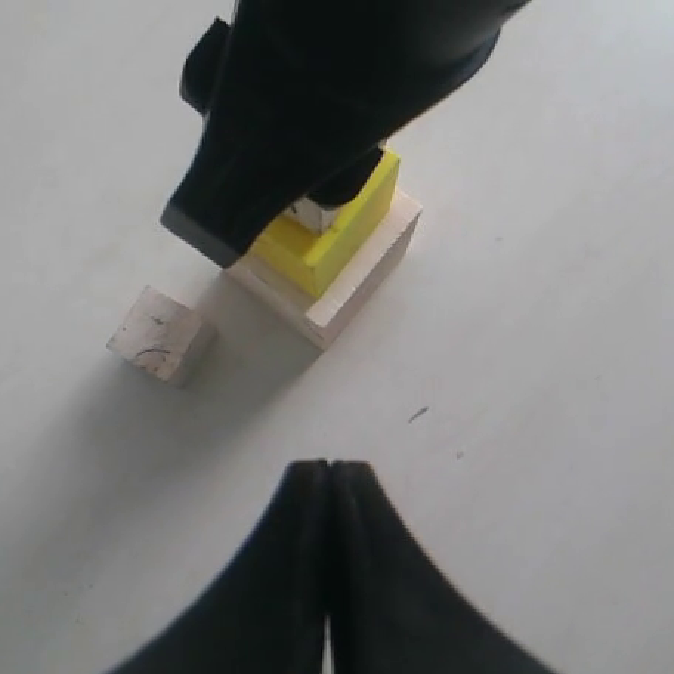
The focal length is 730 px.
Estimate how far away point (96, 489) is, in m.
0.411
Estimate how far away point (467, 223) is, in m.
0.438
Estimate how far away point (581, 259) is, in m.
0.433
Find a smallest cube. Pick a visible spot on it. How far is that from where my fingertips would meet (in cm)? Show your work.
Where the fingertips would meet: at (338, 515), depth ≈ 12.0 cm
Smallest cube: at (161, 336), depth ≈ 38.7 cm
Ahead = object depth - fingertip depth = 38.7 - 12.0 = 26.7 cm
Right of the fingertips ≈ -9.0 cm
Down from the fingertips ≈ -2.4 cm
Total distance = sqrt(ahead^2 + right^2 + down^2) = sqrt(26.7^2 + (-9.0)^2 + (-2.4)^2) = 28.3 cm
